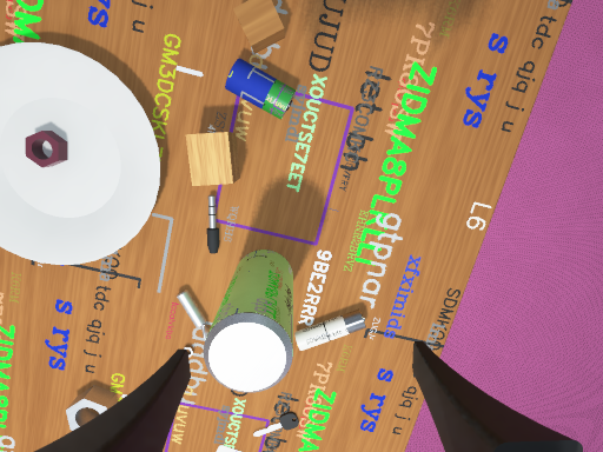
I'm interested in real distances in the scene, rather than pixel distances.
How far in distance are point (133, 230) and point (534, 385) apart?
166.1 cm

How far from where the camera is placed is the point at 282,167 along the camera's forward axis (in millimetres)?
328

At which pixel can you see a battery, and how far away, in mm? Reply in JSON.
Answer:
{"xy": [259, 88], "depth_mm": 288}

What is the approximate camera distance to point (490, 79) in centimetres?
31.5

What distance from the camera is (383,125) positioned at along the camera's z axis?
32.1cm

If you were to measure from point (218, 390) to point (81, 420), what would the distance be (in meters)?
0.132

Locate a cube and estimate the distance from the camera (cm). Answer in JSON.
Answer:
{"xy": [260, 24], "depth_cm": 27.6}

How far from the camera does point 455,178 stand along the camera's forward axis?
0.333 metres

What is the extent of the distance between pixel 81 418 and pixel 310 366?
0.745 ft

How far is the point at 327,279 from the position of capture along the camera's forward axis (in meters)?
0.352

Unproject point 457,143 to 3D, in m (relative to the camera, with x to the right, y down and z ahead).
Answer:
(0.135, -0.072, 0.326)

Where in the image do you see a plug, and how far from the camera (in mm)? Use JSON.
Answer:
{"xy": [212, 227], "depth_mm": 330}

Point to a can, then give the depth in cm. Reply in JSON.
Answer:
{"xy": [253, 325], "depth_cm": 21.5}

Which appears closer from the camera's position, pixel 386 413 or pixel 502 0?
pixel 502 0

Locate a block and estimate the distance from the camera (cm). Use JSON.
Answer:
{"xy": [213, 158], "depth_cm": 28.5}

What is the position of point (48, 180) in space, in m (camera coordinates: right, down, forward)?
(-0.216, -0.039, 0.322)

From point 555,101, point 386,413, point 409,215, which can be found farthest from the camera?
point 555,101

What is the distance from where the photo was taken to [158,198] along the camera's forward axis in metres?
0.332

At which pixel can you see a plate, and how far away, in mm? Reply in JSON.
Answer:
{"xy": [95, 170], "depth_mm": 321}

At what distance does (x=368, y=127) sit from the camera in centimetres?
32.2

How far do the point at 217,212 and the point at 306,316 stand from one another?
12.9 centimetres

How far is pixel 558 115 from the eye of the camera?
1.227 metres

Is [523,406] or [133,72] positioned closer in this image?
[133,72]
